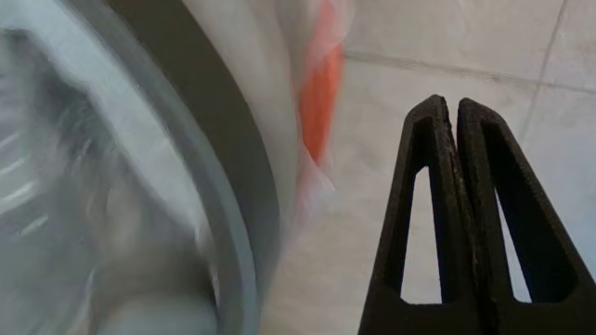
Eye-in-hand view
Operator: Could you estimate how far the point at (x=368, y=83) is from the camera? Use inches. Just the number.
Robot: 17.4
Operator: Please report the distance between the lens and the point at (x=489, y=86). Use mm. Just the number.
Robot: 430
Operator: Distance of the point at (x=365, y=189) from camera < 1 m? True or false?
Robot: true
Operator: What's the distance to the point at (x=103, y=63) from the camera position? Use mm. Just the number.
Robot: 132
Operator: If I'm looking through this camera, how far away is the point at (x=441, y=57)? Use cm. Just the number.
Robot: 42.1
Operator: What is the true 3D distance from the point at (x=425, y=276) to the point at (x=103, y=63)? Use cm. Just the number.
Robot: 46.3
